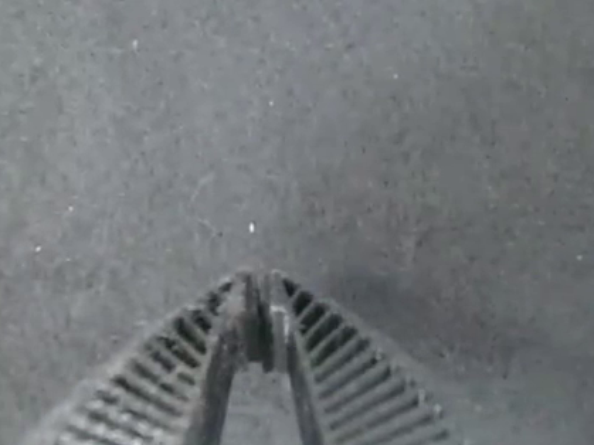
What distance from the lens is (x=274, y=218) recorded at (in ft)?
0.477

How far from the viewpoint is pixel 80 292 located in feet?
0.492

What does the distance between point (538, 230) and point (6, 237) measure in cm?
12.1

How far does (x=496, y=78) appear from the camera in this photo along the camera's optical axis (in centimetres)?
14.0

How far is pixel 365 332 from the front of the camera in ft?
0.346

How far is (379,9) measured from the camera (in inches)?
5.64

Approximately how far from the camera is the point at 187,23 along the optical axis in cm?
14.8

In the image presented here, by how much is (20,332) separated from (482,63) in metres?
0.122

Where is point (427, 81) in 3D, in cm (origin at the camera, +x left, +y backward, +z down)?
(-2.9, -14.2, -3.2)

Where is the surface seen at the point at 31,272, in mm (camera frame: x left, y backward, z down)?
(61, -151, 12)

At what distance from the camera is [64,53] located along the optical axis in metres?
0.151

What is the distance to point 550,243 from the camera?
0.138 meters

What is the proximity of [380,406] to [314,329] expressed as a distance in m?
0.021

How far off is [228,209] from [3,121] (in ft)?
0.186

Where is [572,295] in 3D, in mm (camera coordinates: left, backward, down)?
(-60, -138, 16)

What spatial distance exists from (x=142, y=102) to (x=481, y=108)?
7.7 cm

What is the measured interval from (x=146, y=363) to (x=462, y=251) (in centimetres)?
7.4

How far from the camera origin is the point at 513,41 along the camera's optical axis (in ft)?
0.459
